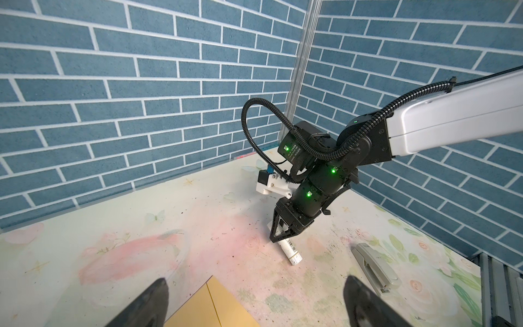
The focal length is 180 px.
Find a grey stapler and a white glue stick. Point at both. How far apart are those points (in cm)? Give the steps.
Grey stapler: pixel (384, 279), depth ≈ 36.5 cm
White glue stick: pixel (287, 247), depth ≈ 40.1 cm
Gap across the image ≈ 19.3 cm
Depth gap = 40.1 − 36.5 = 3.6 cm
Distance = √(gap across the image² + depth gap²) = √(19.3² + 3.6²) = 19.6 cm
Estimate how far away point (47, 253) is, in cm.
34.5
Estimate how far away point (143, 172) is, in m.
0.530
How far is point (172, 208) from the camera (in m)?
0.472
